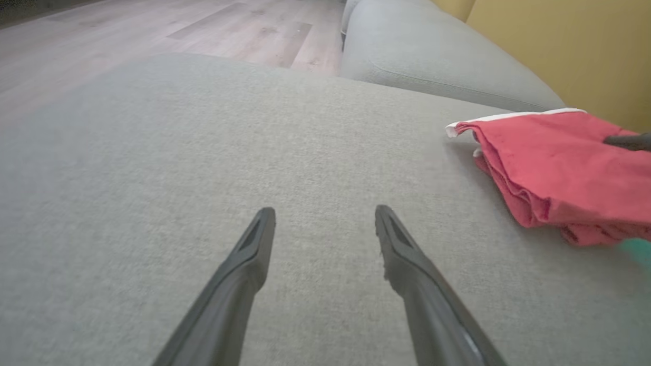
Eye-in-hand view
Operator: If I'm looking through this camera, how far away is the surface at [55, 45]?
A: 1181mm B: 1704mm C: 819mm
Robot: A
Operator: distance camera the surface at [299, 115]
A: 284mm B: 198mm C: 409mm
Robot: A
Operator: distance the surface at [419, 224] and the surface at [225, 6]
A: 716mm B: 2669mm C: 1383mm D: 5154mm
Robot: B
